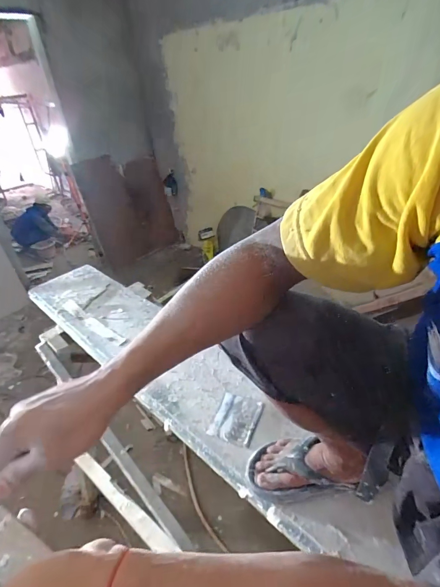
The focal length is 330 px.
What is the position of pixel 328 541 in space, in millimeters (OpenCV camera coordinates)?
(190, 431, 570)

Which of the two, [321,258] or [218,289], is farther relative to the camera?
[218,289]

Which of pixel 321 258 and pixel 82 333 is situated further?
pixel 82 333

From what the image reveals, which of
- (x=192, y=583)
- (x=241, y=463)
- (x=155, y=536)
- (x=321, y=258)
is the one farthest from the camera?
(x=155, y=536)

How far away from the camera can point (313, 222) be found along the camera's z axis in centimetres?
30.1

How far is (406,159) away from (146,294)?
1.18 meters

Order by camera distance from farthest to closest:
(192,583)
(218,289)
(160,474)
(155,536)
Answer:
(160,474) > (155,536) > (218,289) > (192,583)

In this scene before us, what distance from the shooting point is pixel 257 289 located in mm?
358

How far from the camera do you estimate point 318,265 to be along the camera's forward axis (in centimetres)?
31.4

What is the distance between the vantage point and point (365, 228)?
267mm

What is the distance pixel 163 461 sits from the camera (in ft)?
6.69

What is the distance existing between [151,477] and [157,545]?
113.0cm

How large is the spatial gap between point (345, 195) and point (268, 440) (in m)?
0.62

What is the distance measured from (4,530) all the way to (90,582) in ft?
0.29

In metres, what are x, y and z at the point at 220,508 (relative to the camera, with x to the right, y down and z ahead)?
(0.004, 1.250, 1.903)

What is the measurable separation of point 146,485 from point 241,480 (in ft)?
1.32

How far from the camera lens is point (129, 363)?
31.0 centimetres

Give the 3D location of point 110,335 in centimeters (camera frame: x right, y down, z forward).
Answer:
(-36.0, 13.8, 107.1)

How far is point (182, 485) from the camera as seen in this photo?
1.98m

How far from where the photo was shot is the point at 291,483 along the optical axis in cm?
61.4

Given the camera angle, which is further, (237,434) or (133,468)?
(133,468)

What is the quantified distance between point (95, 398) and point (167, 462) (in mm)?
2008

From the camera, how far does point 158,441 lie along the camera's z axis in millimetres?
2112
